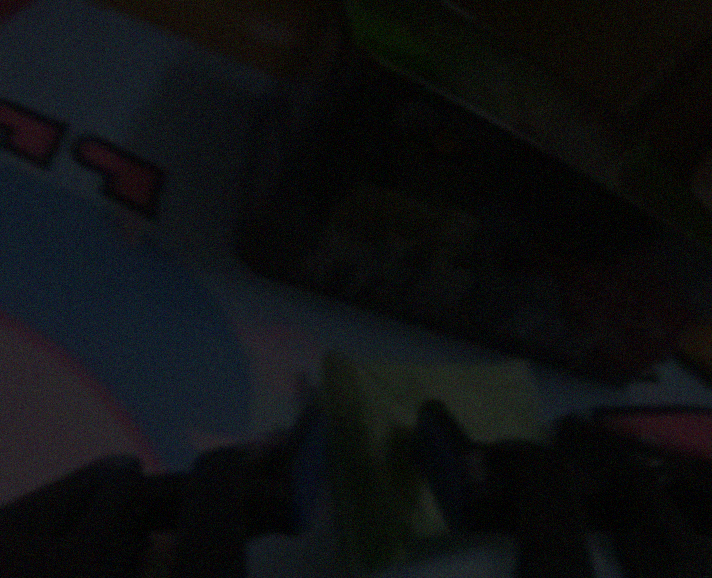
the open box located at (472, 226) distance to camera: 18.8 centimeters.
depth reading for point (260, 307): 18.8 centimeters.
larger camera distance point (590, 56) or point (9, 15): Point (590, 56).
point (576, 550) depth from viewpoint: 6.8 centimeters.
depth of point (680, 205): 26.9 centimeters.
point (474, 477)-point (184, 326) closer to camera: Point (474, 477).
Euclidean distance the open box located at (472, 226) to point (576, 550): 13.2 centimeters.
